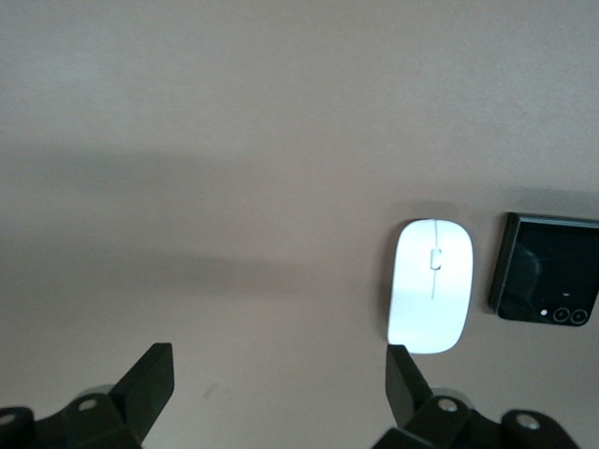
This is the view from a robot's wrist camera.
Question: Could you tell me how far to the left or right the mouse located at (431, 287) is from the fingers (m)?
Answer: right: 0.103

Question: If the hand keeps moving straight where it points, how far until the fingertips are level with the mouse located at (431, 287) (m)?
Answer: 0.097

